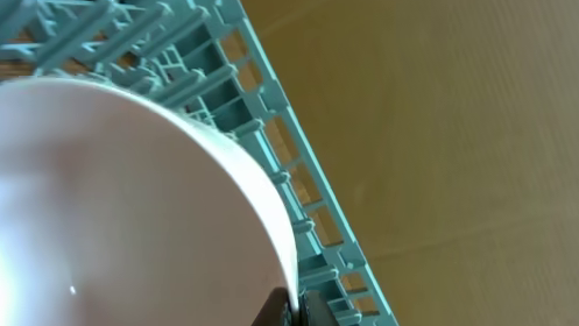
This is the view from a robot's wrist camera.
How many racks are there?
There is one rack in view.
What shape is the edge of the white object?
Curved and rounded
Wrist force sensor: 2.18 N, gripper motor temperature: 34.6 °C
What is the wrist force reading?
The wrist force sensor reads 2.18 N.
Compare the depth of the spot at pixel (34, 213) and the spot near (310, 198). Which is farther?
the spot near (310, 198)
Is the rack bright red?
No, the rack is a light teal or blue-green colour.
